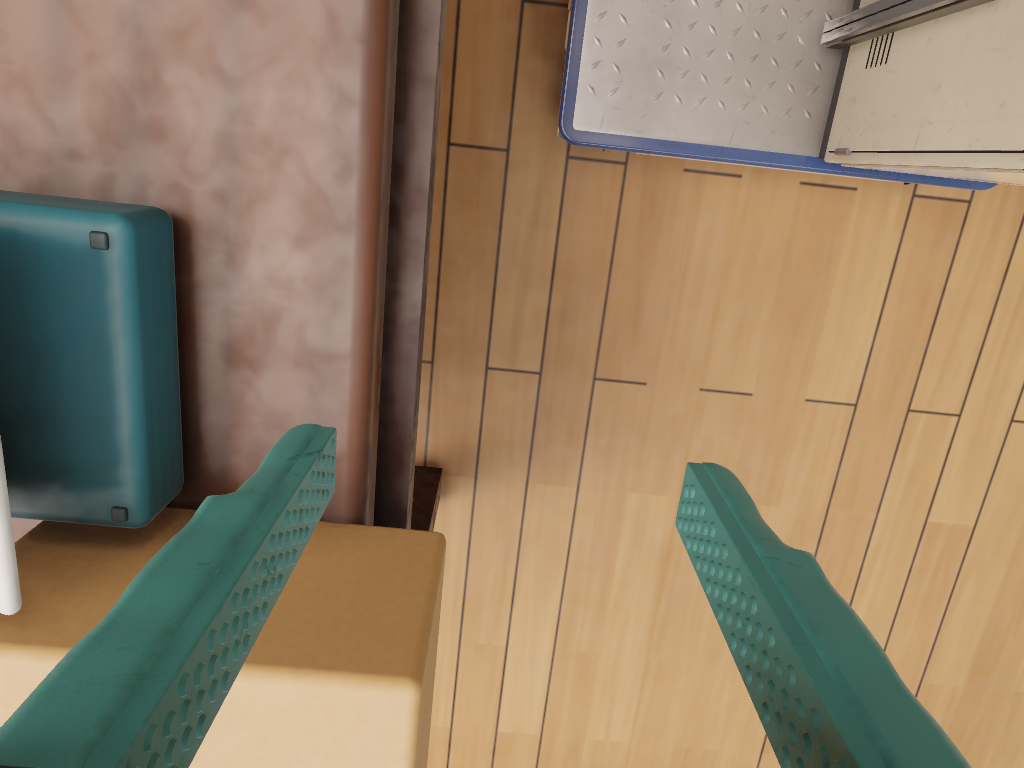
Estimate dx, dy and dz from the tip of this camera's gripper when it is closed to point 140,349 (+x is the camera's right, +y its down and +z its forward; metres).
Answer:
(-0.176, -0.038, 0.169)

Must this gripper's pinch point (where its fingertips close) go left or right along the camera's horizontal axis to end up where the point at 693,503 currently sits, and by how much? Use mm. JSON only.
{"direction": "right", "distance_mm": 40}

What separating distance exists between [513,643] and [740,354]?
68.4 cm

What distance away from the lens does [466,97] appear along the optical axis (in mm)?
1051

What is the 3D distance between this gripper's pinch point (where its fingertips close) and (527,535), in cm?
114.1

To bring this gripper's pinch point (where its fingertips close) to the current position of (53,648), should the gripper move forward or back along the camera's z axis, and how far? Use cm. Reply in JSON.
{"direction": "forward", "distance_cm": 12.7}

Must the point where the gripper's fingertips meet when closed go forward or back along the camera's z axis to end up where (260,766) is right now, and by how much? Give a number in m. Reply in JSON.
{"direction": "forward", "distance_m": 0.140}

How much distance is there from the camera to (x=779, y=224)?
43.63 inches

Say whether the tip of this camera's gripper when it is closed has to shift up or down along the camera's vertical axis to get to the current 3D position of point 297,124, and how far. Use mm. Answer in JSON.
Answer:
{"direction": "up", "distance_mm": 149}

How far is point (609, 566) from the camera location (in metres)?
1.299

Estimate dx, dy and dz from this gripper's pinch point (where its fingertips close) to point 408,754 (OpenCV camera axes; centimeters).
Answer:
(-4.4, 13.8, 13.9)

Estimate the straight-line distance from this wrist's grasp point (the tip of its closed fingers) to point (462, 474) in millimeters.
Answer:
1087

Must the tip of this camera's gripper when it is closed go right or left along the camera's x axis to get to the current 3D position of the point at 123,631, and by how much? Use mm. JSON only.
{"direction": "left", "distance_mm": 49}

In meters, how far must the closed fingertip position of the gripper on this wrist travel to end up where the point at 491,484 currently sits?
1.092

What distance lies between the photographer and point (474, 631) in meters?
1.343

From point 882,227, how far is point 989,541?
62.7cm

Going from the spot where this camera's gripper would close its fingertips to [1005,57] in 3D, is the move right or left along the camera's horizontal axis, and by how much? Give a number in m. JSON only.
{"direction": "right", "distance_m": 0.399}

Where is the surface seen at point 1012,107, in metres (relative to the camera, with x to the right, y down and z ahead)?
(0.394, -0.218, 0.558)

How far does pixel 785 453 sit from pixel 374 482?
965 millimetres

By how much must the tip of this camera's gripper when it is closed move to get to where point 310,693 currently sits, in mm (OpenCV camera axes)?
(-83, 107, 128)
